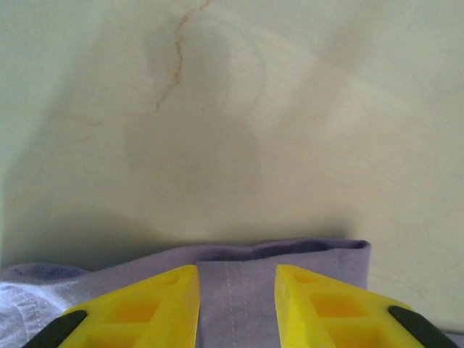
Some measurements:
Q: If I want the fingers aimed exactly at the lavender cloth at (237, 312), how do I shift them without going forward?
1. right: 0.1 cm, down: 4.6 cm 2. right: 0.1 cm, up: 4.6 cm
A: 1.
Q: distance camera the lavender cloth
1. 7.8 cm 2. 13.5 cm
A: 2.
